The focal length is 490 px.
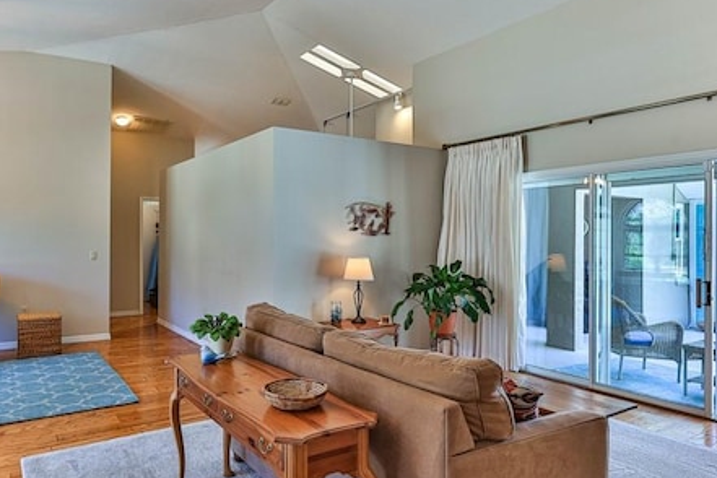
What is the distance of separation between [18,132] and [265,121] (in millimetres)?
3898

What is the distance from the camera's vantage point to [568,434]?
2.02m

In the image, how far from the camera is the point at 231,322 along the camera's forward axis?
2.60 meters

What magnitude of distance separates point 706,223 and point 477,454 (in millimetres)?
3508

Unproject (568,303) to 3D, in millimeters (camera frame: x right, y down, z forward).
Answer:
(2087, 656, 5244)

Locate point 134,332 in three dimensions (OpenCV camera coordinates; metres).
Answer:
(-3.28, 1.37, 6.74)

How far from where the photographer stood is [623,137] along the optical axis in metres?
4.61

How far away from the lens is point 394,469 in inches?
70.7

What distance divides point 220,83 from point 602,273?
18.4 ft

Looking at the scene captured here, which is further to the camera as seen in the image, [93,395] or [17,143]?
[17,143]

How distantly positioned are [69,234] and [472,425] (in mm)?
5897

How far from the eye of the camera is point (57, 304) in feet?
19.0

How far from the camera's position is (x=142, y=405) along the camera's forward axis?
3.81m

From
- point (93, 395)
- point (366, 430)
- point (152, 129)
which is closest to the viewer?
point (366, 430)

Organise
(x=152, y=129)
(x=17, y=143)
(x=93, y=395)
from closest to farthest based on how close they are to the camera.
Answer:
(x=93, y=395), (x=17, y=143), (x=152, y=129)

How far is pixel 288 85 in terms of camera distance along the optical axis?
24.7 feet

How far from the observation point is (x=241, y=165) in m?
5.29

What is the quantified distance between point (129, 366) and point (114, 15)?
3753 mm

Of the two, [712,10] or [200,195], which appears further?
[200,195]

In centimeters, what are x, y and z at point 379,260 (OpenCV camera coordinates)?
(21, 25, 551)

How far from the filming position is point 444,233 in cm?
588

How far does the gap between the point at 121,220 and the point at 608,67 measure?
7.40 metres
